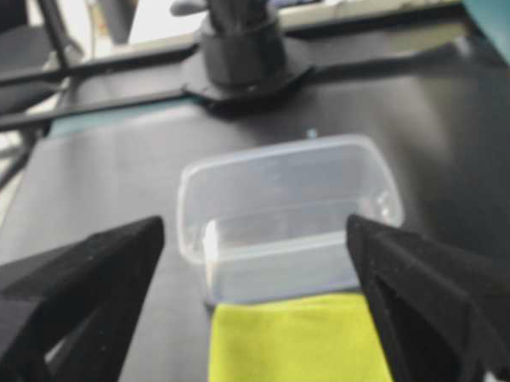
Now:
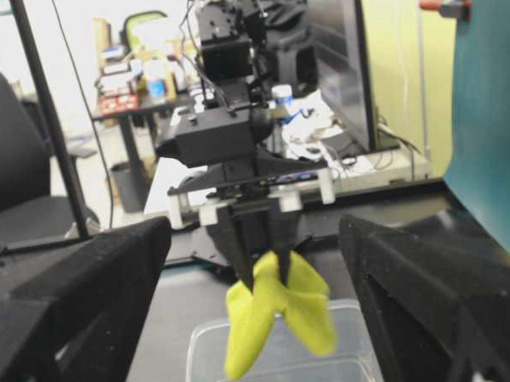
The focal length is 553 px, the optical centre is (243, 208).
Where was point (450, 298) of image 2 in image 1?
on the gripper
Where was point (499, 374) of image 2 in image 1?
on the gripper
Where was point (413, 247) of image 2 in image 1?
on the gripper
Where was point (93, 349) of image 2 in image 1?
on the gripper
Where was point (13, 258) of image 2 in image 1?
out of view
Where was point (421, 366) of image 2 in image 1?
on the gripper
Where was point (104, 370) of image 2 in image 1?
on the gripper
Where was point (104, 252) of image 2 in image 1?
on the gripper
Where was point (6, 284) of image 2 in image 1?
on the gripper
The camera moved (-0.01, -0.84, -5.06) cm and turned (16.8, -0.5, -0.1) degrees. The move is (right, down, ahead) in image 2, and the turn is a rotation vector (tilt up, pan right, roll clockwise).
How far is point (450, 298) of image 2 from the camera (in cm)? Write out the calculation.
In image 1: it moves with the camera, so can't triangulate
Estimated depth ≈ 9.4 cm
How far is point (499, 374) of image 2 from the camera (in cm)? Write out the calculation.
In image 1: it moves with the camera, so can't triangulate
Estimated depth ≈ 8.0 cm
